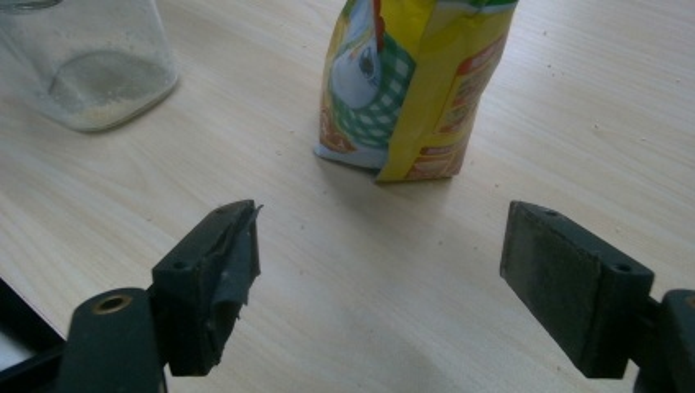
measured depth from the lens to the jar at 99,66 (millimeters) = 170
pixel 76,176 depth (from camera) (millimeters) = 176
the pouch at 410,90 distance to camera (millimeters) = 109
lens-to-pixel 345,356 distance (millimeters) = 135
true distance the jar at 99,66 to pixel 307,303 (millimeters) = 150
